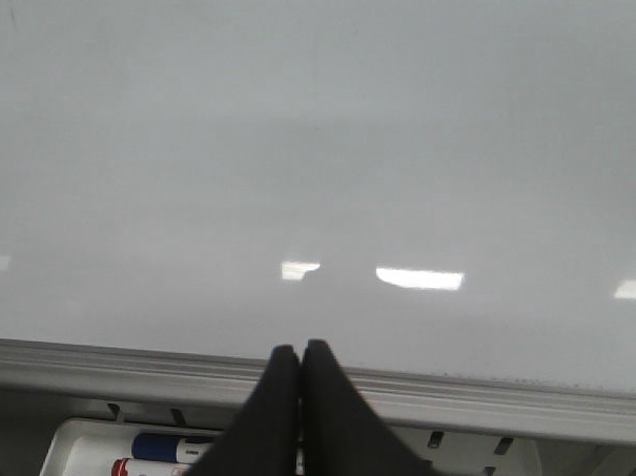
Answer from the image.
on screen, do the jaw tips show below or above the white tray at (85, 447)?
Above.
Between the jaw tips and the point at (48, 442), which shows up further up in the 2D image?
The jaw tips.
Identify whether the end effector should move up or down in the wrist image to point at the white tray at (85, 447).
Down.
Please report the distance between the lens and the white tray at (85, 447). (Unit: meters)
0.345m.
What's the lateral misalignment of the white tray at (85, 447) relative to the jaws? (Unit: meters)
0.143m to the left.
